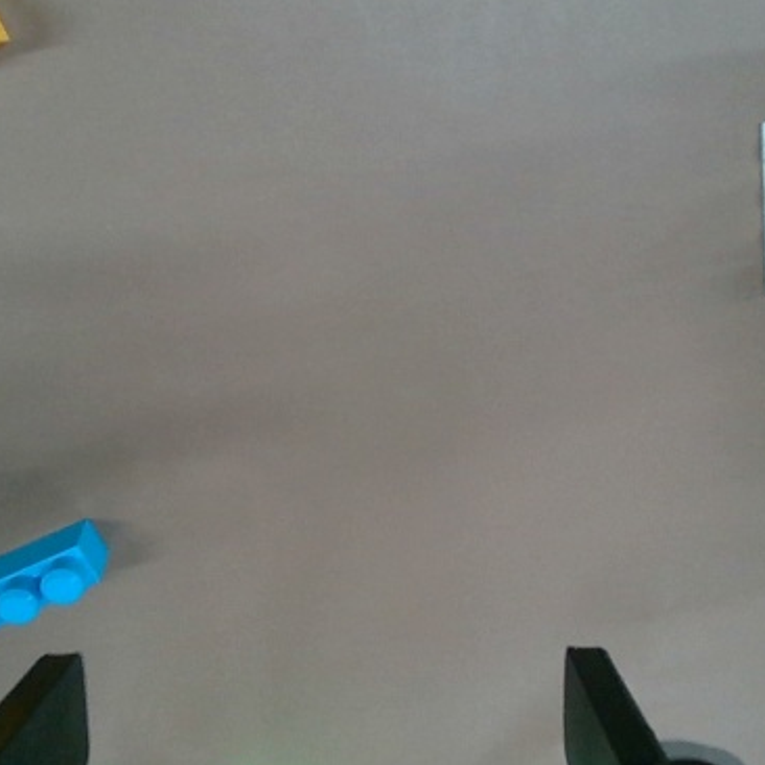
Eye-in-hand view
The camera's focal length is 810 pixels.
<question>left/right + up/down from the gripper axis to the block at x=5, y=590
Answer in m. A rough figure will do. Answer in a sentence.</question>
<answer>The alignment correction needed for the block at x=5, y=590 in the gripper frame is 0.23m to the left and 0.12m down.</answer>
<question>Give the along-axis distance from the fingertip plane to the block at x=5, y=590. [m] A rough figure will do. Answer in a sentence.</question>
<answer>Only counting the approach direction, the block at x=5, y=590 is forward of the fingertip plane by 0.35m.</answer>
